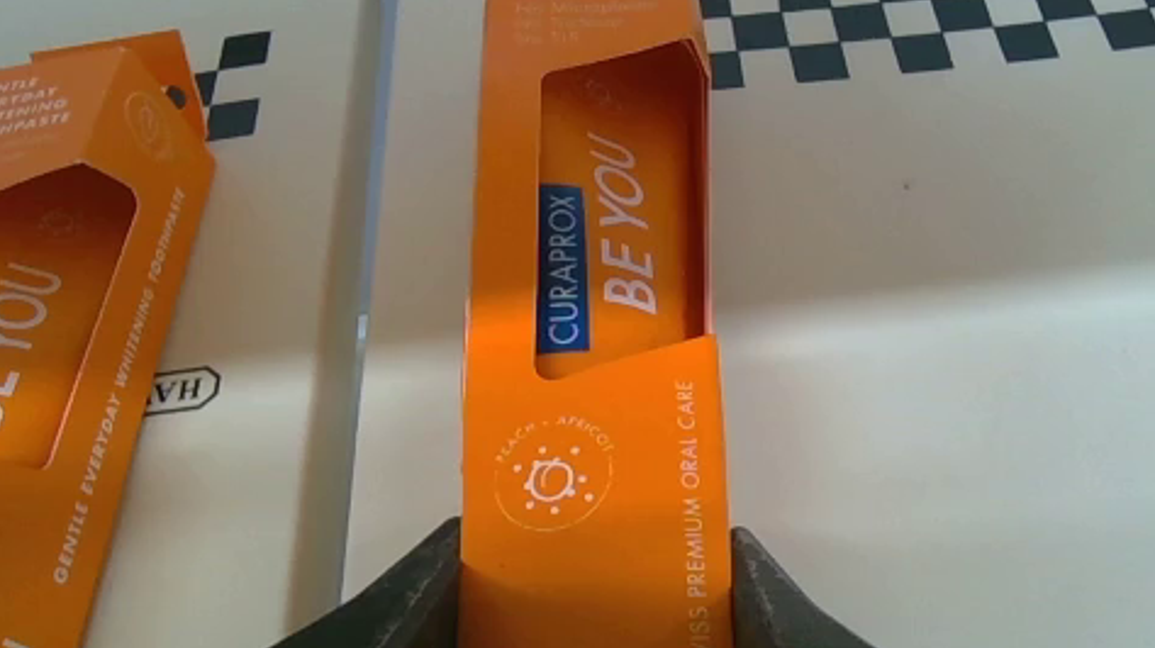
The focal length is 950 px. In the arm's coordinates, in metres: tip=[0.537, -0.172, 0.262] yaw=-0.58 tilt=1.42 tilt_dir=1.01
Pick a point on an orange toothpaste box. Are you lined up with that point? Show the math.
Orange toothpaste box: pixel (23, 259)
Going straight down, the gripper lands at: (601, 547)
Offset right in the image ≈ -0.107 m
Offset up in the image ≈ 0.054 m
Image right, in the arm's axes = (cos(yaw), sin(yaw)) = (cos(-0.58), sin(-0.58)) = (0.836, -0.548)
Image up, in the arm's axes = (-sin(yaw), cos(yaw)) = (0.548, 0.836)
Move = offset right × image right + offset up × image up = -0.107 × (0.836, -0.548) + 0.054 × (0.548, 0.836) = (-0.060, 0.104) m
Goal = tip + move = (0.537, -0.172) + (-0.060, 0.104) = (0.477, -0.068) m
Length of the move = √((-0.060)² + 0.104²) = 0.120 m
Lined up (within 0.02 m)? 0.120 ≥ 0.02, so no
